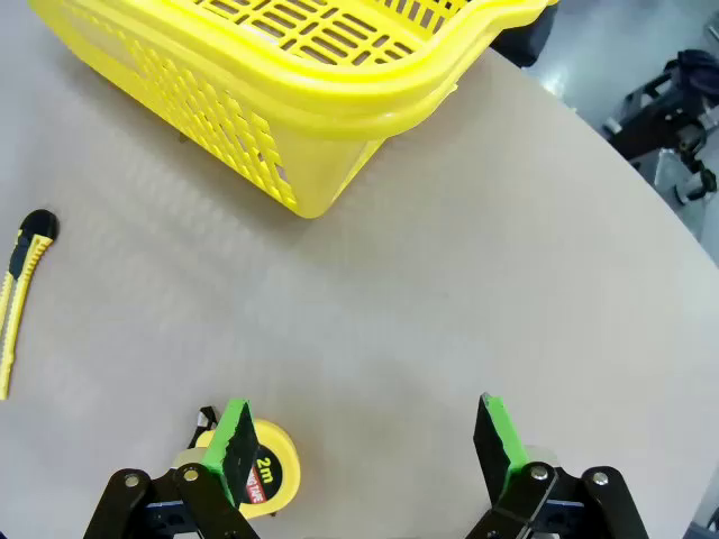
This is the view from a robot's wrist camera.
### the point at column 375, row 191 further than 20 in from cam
Nope.

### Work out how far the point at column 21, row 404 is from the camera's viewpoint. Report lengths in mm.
That's 211 mm.

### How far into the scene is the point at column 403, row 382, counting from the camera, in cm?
Looks like 25.3 cm.

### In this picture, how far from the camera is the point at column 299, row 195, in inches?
It's 8.2 in away.

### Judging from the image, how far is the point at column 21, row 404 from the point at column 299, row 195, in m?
approx 0.252 m

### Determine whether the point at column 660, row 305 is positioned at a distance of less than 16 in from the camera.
Yep.

